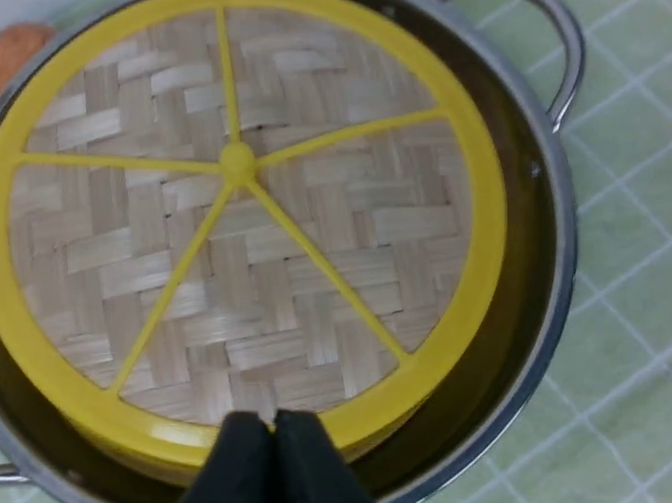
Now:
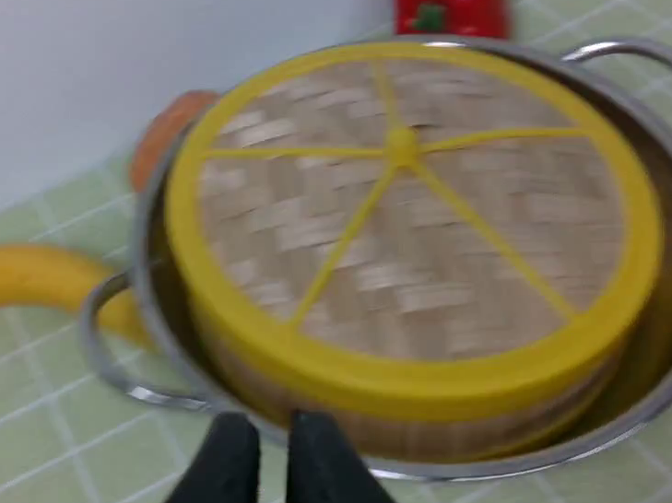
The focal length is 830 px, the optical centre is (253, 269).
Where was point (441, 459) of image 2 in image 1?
out of view
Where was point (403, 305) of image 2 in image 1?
[232, 363]
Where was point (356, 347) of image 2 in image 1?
[185, 421]
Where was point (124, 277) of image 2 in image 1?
out of view
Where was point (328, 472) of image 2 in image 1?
on the gripper
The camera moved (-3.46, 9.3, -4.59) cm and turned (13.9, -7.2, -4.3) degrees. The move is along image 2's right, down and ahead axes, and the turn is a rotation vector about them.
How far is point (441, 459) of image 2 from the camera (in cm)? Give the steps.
Same point in image 1: out of view, so can't triangulate
Estimated depth: about 33.5 cm
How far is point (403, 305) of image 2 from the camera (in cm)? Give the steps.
Same point in image 1: (232, 363)
Lens distortion: small
Without the rotation = (232, 363) rotated by (-13.9, 7.2, 4.3) degrees = (323, 580)
Shift in y = 580 - 305 = 275 px
Pixels from centre = 580 - 269 = 311 px
Depth = (focal length * move down - pixels from centre * move ahead) / shift = (830 * 9.3 - 311 * (-4.59)) / 275 = (7719 - (-1427.49)) / 275 = 9146.49 / 275 = 33.3 cm
